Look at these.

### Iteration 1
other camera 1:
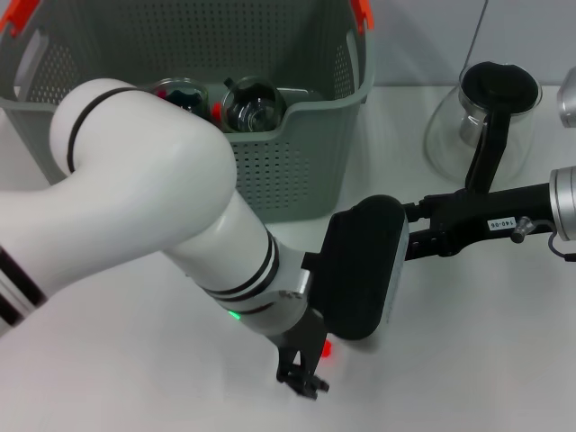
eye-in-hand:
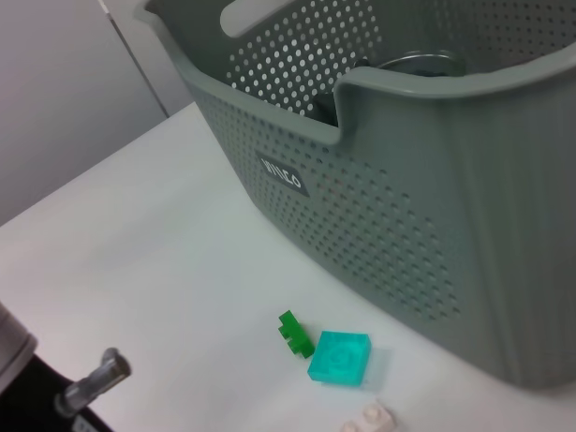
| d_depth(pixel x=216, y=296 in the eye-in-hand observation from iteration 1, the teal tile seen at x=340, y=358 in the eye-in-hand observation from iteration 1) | 0.10 metres |
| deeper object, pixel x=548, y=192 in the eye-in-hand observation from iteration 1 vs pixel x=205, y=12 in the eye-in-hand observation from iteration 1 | pixel x=205, y=12 in the eye-in-hand observation from iteration 1 |

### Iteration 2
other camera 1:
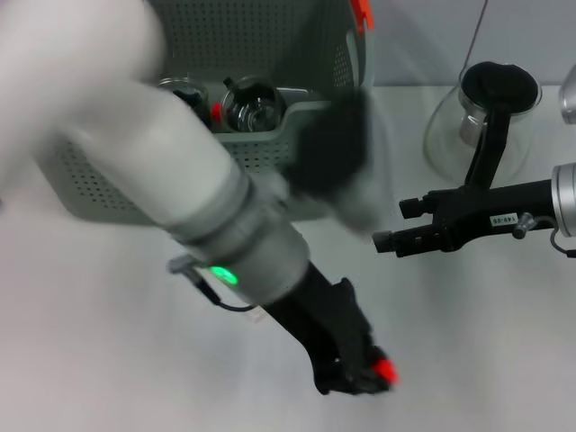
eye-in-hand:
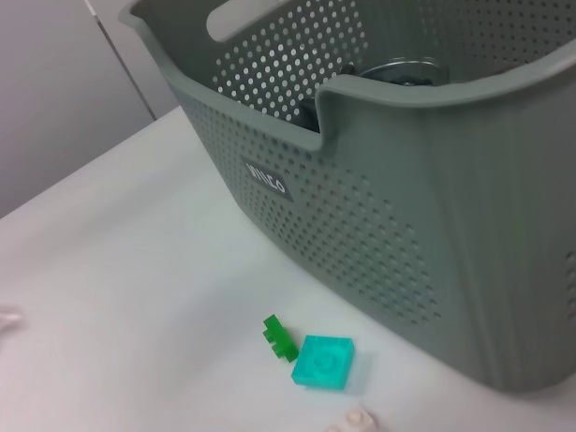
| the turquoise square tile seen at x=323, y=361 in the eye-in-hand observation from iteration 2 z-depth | 0.35 metres |
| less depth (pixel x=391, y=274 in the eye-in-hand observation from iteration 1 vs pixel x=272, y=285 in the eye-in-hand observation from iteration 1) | pixel x=391, y=274 in the eye-in-hand observation from iteration 1 |
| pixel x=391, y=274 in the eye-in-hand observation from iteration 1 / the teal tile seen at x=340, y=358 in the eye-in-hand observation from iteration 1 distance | 0.07 metres |
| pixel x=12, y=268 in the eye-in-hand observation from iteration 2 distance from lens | 0.60 metres |
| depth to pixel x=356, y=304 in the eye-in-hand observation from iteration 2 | 0.37 metres |
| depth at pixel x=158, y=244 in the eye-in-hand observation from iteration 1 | 0.54 metres |
